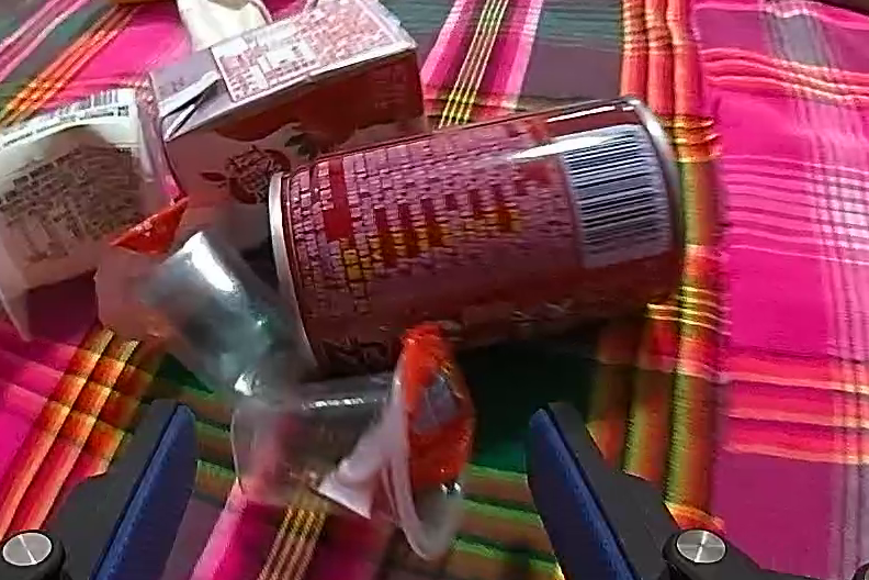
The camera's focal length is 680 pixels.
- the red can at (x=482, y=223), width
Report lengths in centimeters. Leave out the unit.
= 4.5
